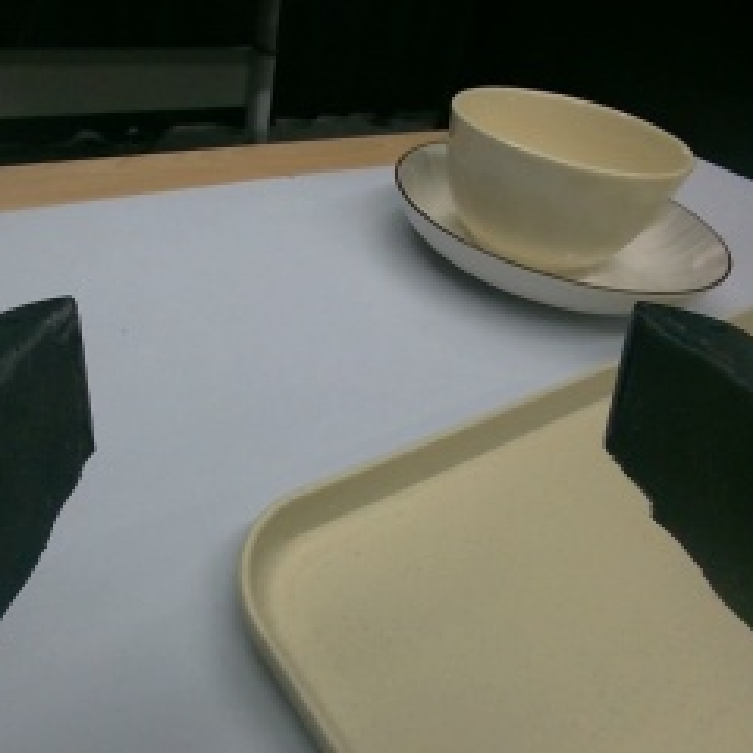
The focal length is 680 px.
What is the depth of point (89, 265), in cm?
31.1
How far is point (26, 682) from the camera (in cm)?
16.1
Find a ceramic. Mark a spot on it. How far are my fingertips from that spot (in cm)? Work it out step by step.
Where the fingertips would meet: pixel (334, 347), depth ≈ 10.8 cm
Ceramic: pixel (566, 170), depth ≈ 29.7 cm
Forward = object depth - fingertip depth = 29.7 - 10.8 = 18.9 cm
Right of the fingertips ≈ 11.0 cm
Down from the fingertips ≈ -8.5 cm
Distance = √(forward² + right² + down²) = √(18.9² + 11.0² + (-8.5)²) = 23.5 cm
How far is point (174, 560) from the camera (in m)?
0.195
